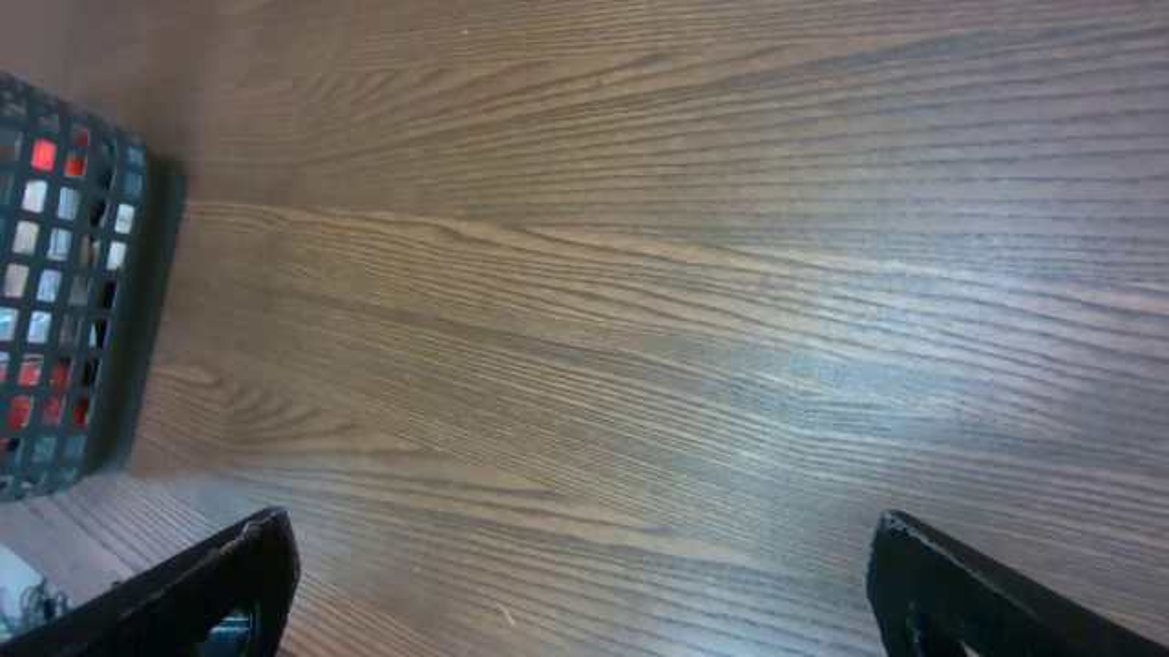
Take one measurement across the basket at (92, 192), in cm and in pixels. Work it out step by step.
Actual size ≈ 33.4 cm
Opposite edges: (92, 115), (92, 471)
Size in the image = 471 - 115 = 356 px
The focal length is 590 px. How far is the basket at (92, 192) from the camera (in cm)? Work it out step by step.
Distance from the camera = focal length * actual size / size in the image = 590 * 33.4 / 356 = 55.4 cm
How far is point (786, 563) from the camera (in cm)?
30.1
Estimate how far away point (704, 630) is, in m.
0.315
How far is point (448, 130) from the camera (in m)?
0.449
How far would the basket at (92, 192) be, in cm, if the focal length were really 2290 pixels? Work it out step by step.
Distance from the camera = focal length * actual size / size in the image = 2290 * 33.4 / 356 = 214.8 cm
